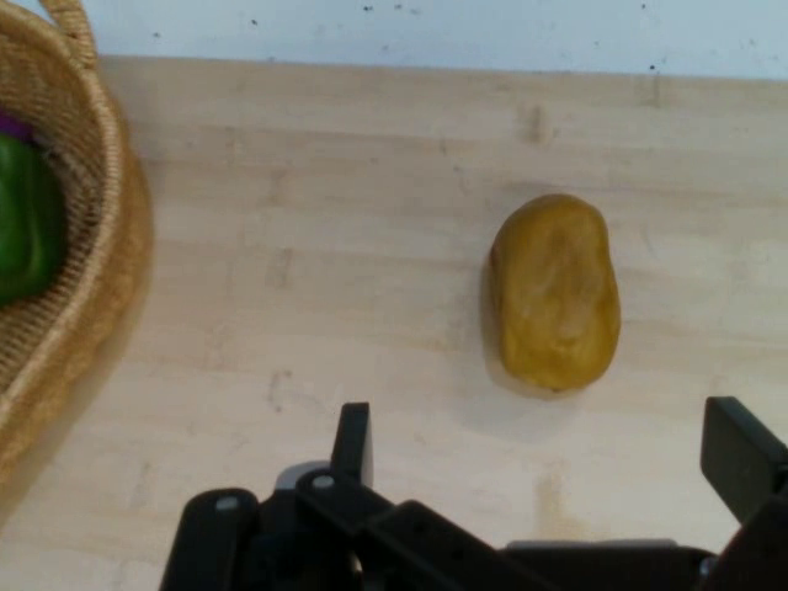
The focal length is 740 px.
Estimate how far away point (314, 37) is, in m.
0.473
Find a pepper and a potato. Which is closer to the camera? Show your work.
Pepper: pixel (26, 233), depth ≈ 38.9 cm
Potato: pixel (554, 291), depth ≈ 33.8 cm
Depths: 33.8 < 38.9
Closer to the camera: potato
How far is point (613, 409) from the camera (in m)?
0.369
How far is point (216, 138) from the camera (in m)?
0.452
